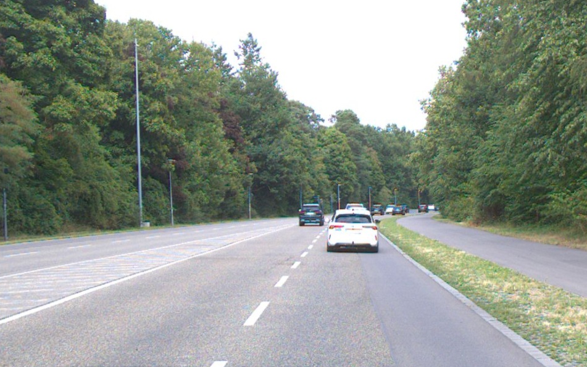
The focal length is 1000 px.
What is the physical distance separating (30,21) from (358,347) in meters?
47.3

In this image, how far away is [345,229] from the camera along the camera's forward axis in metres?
32.7

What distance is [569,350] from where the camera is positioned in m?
10.7

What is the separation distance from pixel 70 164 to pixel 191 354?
57948 mm

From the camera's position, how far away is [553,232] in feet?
143

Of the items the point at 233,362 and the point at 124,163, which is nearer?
the point at 233,362

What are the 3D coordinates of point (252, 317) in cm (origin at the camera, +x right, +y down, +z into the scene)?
(-57, 175, 1373)

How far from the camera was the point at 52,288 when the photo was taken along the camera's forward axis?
18.5 m

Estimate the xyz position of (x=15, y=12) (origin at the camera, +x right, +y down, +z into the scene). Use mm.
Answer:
(-14698, -8620, 54122)

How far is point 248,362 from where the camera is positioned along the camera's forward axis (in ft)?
32.4

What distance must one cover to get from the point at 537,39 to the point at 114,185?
1508 inches

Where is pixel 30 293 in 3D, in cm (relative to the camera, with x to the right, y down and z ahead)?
(-458, 184, 1772)

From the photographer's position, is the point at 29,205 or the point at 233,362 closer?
the point at 233,362

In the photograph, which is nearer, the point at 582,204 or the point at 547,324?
the point at 547,324

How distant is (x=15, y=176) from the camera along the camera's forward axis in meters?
53.6

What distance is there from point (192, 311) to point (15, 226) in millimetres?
41724

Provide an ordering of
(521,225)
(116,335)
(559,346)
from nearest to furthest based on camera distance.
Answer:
(559,346) < (116,335) < (521,225)

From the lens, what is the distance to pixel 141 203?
78067 millimetres

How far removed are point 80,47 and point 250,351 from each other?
49.0 m

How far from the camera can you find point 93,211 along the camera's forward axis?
2606 inches

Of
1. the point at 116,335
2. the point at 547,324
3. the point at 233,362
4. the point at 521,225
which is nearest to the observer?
the point at 233,362

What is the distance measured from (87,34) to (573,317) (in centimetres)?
4842

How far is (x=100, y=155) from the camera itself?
73.4 m
